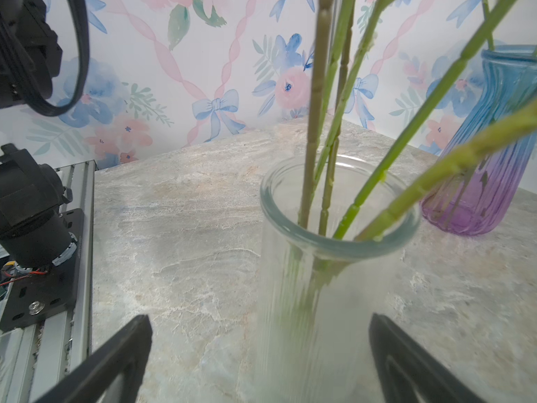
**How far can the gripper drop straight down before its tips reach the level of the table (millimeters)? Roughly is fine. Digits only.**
163

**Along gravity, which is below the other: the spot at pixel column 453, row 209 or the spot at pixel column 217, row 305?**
spot at pixel column 217, row 305

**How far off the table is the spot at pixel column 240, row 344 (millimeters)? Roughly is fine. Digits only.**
0

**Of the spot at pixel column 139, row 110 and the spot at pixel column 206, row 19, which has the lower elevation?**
spot at pixel column 139, row 110

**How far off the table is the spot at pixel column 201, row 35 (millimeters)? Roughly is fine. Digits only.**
230

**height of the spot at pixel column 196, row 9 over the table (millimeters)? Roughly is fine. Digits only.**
278

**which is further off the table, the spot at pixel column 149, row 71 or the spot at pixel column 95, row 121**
spot at pixel column 149, row 71

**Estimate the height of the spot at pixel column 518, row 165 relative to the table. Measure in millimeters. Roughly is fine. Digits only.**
109

